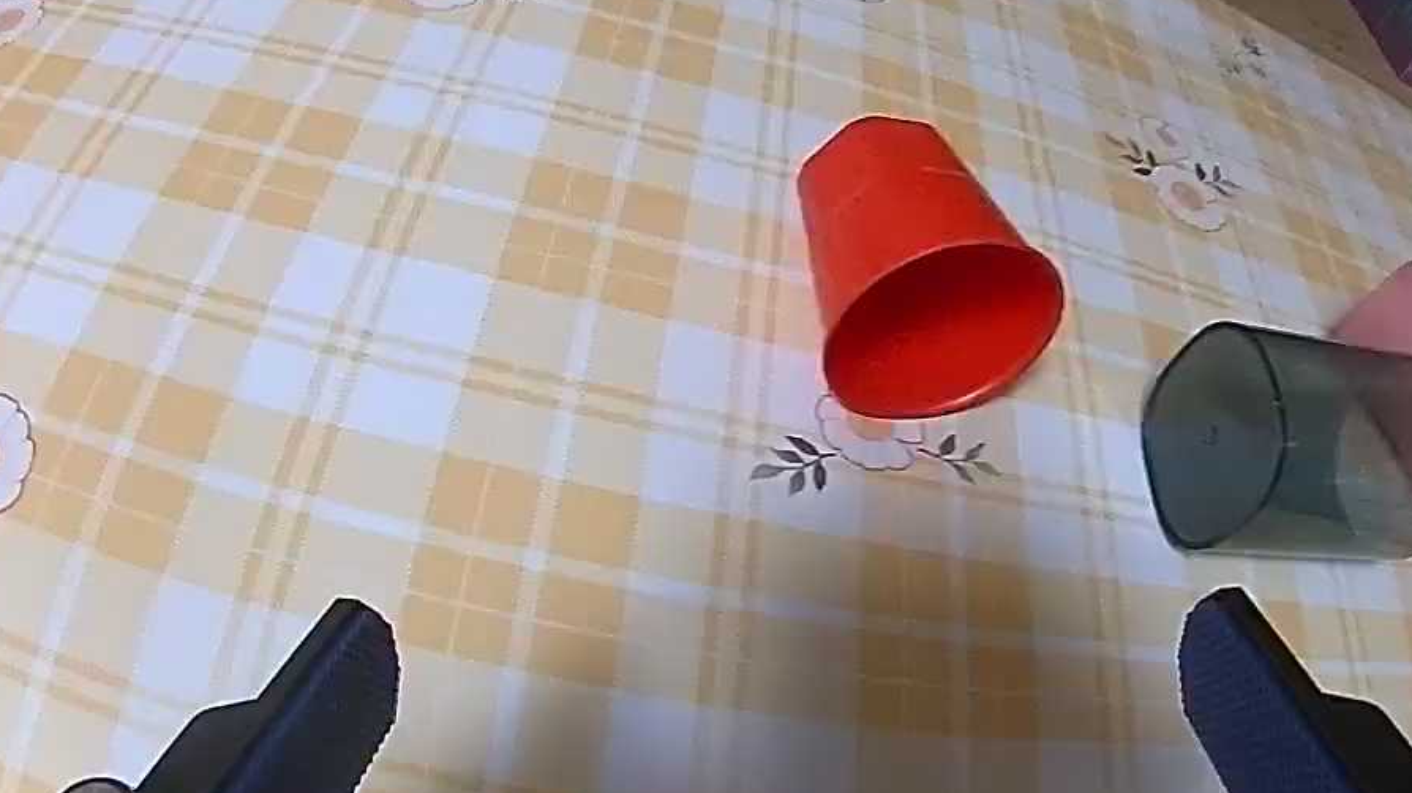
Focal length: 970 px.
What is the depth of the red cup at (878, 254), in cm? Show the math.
Actual span ≈ 8.6 cm
Endpoints: (802, 165), (997, 393)
Span in pixels = √((997 - 802)² + (393 - 165)²) = 300 px
Distance from the camera = focal length × actual span / span in pixels = 970 × 8.6 / 300 = 27.8 cm
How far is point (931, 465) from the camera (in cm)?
26.5
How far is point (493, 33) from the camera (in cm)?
31.9
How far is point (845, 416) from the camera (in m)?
0.266
